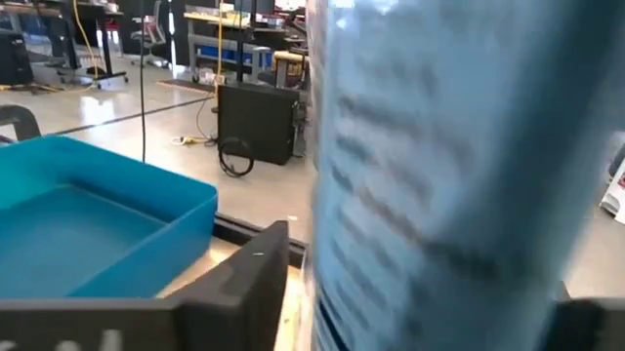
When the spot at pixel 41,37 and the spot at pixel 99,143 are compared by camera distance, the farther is the spot at pixel 41,37.
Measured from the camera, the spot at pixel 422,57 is 0.05 m away.
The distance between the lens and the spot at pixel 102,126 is 2.94 m.
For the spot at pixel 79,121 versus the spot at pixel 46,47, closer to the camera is the spot at pixel 79,121.
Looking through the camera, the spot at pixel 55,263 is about 0.30 m away.
